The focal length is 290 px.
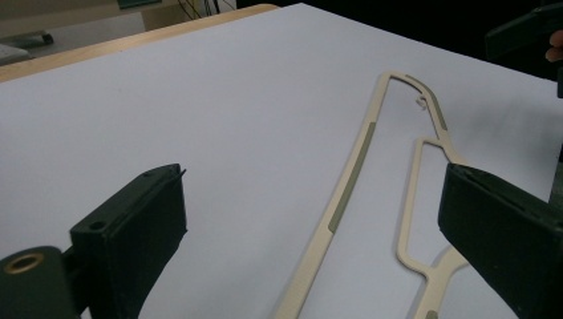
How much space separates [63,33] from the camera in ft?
5.89

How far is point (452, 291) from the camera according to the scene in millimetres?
181

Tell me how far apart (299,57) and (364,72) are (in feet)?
0.31

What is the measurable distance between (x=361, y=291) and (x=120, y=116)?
0.27m

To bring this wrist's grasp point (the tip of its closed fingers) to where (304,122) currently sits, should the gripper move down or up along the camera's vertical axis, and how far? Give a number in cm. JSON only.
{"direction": "up", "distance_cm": 4.6}

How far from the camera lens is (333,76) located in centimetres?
38.1

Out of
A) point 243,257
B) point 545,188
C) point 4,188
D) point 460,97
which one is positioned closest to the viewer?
point 243,257

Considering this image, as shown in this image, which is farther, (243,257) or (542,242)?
(243,257)

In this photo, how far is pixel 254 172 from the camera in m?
0.25

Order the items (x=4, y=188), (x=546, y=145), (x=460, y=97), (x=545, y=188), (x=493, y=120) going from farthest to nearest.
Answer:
(x=460, y=97) > (x=493, y=120) > (x=546, y=145) > (x=545, y=188) > (x=4, y=188)

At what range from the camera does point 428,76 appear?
398 millimetres

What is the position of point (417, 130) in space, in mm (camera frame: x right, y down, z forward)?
(144, -30, 304)

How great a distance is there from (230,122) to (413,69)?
0.932 feet

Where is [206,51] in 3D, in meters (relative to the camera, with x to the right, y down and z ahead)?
(-0.108, -0.155, 0.412)

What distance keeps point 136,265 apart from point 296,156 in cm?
20.4

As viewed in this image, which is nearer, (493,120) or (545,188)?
(545,188)

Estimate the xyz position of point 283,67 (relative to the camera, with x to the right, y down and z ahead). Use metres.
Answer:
(0.002, -0.125, 0.391)

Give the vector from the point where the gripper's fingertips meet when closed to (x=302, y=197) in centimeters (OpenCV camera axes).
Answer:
(0.6, 2.2, 11.5)

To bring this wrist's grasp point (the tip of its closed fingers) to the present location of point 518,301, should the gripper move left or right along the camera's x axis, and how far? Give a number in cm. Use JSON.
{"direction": "right", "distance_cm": 4.7}

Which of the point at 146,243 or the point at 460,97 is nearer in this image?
the point at 146,243

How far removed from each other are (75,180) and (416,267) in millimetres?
261

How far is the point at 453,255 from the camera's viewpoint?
7.63 inches

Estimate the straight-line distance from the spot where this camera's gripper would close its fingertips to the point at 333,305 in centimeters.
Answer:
10.0

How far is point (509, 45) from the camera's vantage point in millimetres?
261

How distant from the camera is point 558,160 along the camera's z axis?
28.3 centimetres

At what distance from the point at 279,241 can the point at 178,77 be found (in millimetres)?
253

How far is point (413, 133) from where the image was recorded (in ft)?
0.98
